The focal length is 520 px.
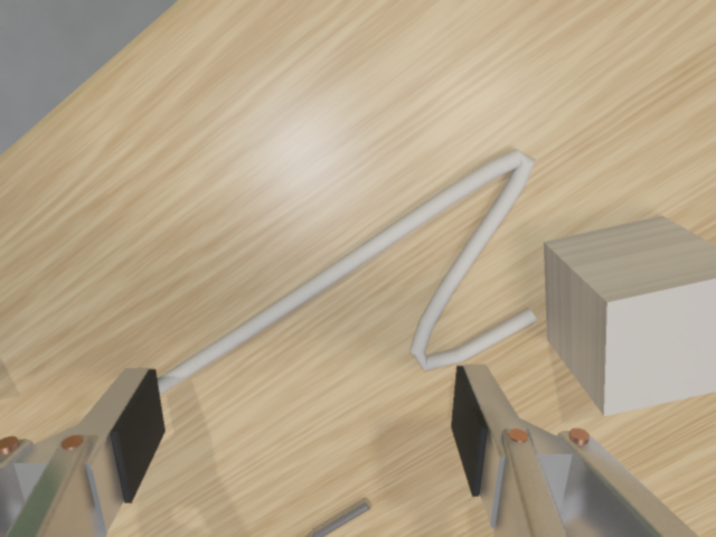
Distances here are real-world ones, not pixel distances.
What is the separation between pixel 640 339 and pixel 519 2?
98 millimetres

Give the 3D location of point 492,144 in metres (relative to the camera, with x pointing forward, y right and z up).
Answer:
(0.157, 0.041, 0.038)

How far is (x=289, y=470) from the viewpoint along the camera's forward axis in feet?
0.69

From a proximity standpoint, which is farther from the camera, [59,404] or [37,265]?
[59,404]

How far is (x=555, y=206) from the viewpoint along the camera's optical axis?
16.9 cm

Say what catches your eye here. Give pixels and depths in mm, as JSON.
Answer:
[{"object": "cube", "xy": [633, 312], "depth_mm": 140}]

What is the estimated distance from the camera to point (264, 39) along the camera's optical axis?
13.9 cm

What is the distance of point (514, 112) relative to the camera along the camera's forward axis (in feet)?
0.50

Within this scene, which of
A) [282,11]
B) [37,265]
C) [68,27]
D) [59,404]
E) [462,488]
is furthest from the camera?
[68,27]

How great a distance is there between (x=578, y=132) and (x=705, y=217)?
59mm

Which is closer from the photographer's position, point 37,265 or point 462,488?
point 37,265

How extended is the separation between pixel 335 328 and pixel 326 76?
0.08 meters

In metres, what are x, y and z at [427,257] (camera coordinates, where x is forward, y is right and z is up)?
(0.173, 0.023, 0.004)

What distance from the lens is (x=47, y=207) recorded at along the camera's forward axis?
15.3cm

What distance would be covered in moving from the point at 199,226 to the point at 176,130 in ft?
0.10

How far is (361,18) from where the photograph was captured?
13.9 cm

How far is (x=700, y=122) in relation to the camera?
0.527ft

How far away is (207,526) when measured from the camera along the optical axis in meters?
0.22
